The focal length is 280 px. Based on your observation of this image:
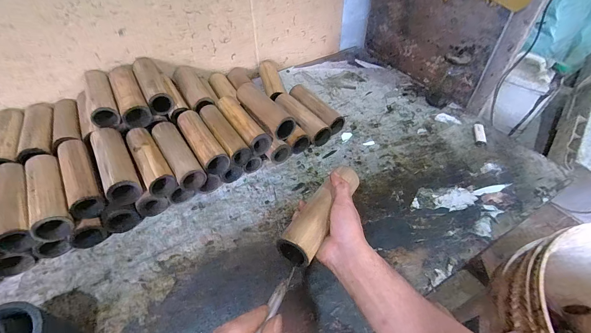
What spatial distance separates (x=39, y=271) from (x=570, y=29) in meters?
1.66

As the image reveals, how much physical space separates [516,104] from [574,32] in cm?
47.1

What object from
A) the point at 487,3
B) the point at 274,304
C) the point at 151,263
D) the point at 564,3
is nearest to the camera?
the point at 274,304

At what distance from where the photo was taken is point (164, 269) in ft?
1.57

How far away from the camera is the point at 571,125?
2.639ft

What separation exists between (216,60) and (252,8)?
16.9cm

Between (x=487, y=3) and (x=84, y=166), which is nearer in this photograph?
(x=84, y=166)

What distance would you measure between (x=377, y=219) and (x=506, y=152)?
39.1cm

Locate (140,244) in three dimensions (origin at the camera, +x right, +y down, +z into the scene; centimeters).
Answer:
(-28.1, 14.1, 51.1)

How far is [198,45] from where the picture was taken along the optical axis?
75.0 centimetres

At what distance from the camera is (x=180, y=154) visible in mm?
546

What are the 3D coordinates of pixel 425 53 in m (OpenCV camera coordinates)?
(0.373, -0.324, 0.808)

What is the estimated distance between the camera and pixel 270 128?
621 millimetres

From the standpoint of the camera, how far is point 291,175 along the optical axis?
62.7cm

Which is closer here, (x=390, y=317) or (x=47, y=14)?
(x=390, y=317)

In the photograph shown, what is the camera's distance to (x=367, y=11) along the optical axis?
37.02 inches

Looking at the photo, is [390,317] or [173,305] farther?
[173,305]

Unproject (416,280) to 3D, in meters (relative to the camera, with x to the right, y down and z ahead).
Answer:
(0.199, 0.186, 0.461)

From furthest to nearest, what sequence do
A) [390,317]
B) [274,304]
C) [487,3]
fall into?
[487,3] → [390,317] → [274,304]

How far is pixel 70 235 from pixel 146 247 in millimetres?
125

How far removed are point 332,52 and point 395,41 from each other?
0.682 feet

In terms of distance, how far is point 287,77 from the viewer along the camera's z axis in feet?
2.92

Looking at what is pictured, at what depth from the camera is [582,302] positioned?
0.64 m
